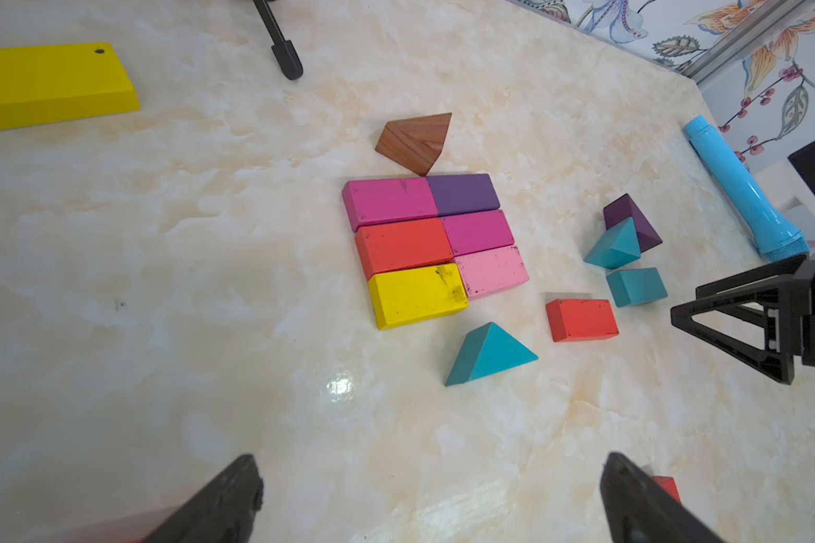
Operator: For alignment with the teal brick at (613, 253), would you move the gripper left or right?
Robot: right
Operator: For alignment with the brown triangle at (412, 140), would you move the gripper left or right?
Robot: left
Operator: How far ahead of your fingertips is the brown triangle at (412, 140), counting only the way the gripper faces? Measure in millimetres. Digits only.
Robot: 195
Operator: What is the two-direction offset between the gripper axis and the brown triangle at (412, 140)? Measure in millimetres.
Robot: 15 to the left, 57 up
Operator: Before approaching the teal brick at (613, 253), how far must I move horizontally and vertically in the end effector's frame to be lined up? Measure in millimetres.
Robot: 159 to the right, 35 down
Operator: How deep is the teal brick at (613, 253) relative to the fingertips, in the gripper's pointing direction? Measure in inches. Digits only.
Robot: 8.8
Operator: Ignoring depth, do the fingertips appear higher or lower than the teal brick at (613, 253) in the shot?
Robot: lower
